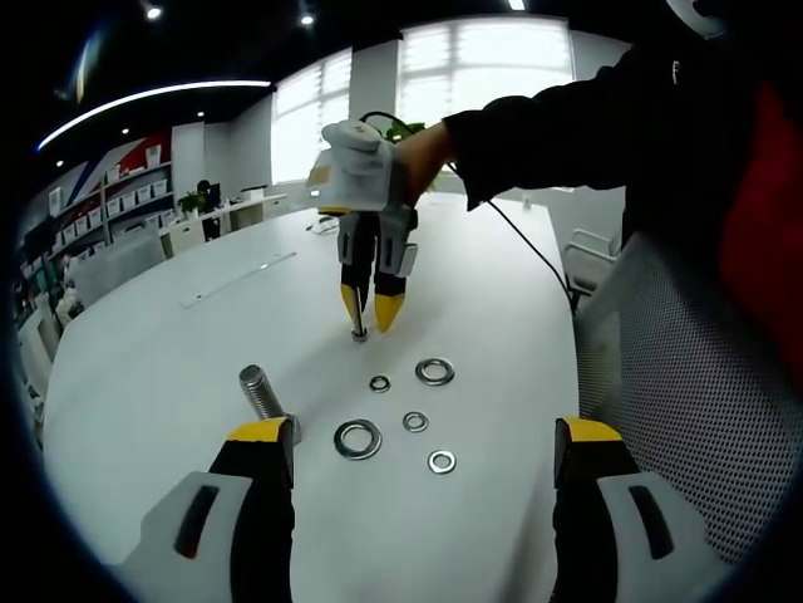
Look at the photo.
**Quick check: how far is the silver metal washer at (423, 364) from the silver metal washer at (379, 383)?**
4.7 cm

